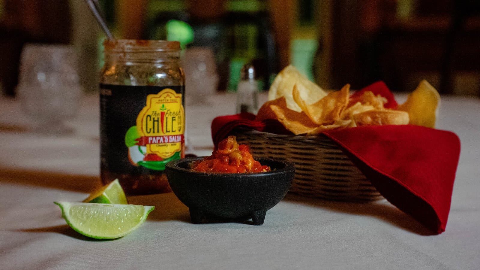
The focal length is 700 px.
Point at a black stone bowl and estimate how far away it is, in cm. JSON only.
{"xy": [229, 190], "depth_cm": 53.3}
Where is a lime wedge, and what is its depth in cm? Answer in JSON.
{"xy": [103, 218], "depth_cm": 52.9}
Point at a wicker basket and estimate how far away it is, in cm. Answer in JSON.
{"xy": [313, 165], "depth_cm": 62.7}
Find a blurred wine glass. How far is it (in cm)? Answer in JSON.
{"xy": [49, 86], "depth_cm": 97.4}
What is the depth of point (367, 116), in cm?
65.1
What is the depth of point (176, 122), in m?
0.626
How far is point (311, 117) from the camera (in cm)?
64.2
